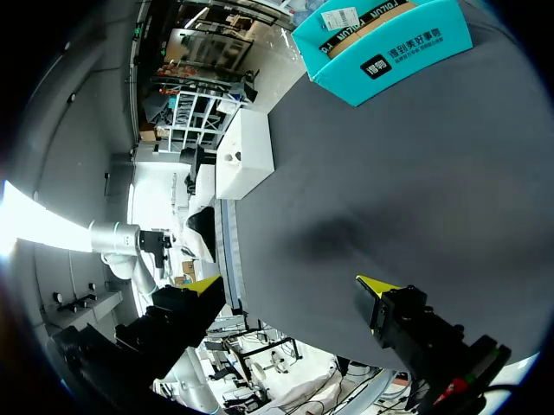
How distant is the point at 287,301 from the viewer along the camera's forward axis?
0.632 meters

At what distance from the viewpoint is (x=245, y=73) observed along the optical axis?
2.951m

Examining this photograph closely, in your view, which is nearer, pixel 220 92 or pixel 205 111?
pixel 220 92

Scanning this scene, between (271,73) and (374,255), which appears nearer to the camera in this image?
(374,255)

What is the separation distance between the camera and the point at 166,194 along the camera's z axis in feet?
12.820

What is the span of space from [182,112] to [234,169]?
321.9 centimetres

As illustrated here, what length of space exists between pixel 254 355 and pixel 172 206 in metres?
3.723

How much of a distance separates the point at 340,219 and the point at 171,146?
5.297 metres

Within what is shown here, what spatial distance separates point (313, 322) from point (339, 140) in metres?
0.559

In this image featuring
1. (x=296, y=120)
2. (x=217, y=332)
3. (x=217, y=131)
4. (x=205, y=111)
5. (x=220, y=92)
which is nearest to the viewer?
(x=296, y=120)

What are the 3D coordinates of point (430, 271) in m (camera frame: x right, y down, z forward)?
(0.267, 0.111, 0.257)

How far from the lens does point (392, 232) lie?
333 millimetres

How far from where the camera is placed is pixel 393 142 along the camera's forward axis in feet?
1.058

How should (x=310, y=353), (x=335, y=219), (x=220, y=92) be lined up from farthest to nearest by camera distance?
(x=220, y=92), (x=310, y=353), (x=335, y=219)

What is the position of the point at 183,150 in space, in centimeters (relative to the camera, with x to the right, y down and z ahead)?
(-280.2, -164.5, 396.0)

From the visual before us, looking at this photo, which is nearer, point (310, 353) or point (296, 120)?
point (296, 120)

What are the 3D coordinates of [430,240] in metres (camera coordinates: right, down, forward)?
(0.263, 0.053, 0.264)

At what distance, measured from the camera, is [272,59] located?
93.54 inches

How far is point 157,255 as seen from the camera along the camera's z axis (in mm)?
417

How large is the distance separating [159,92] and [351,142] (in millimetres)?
3596

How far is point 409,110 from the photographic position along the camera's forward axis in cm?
27.8

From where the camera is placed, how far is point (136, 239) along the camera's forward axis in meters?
0.375

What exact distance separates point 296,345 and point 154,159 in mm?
5312
